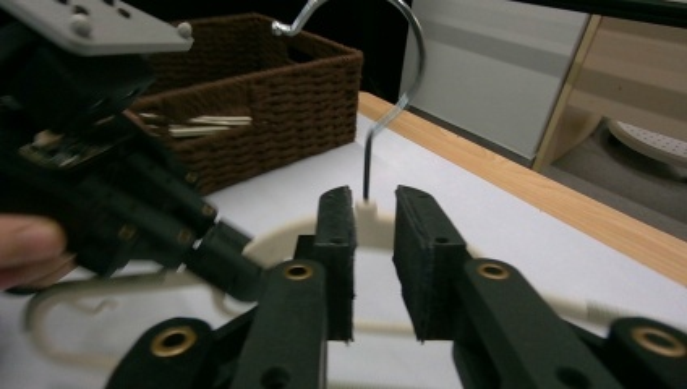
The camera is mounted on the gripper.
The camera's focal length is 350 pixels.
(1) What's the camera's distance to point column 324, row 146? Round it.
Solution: The distance between the lens and point column 324, row 146 is 45 cm.
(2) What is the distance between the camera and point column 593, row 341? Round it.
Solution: Relative to the camera, point column 593, row 341 sits at a depth of 6 cm.
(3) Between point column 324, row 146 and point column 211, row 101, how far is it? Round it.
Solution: The distance separating point column 211, row 101 and point column 324, row 146 is roughly 16 cm.
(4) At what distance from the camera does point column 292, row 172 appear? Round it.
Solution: Relative to the camera, point column 292, row 172 sits at a depth of 42 cm.
